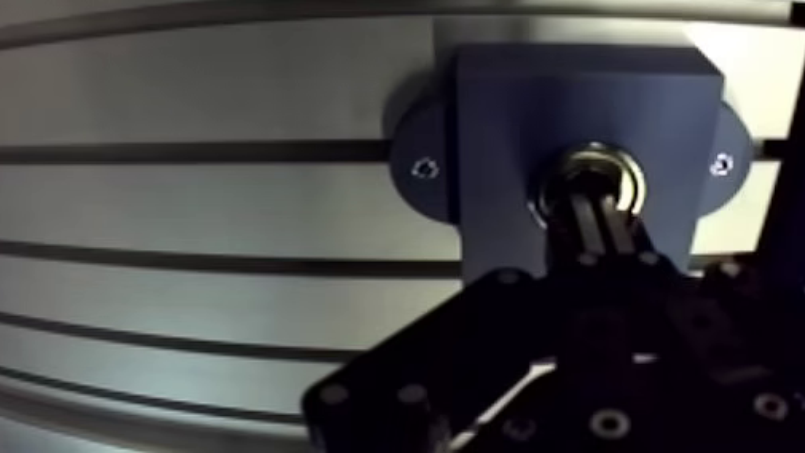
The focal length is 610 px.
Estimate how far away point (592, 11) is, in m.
0.18
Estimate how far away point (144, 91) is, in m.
0.19
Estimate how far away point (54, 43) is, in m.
0.18
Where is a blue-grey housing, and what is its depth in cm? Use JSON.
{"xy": [494, 125], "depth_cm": 16.6}
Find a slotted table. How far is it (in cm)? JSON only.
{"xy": [208, 45], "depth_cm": 17.9}
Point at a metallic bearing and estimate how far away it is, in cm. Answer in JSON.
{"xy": [625, 168], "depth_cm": 17.0}
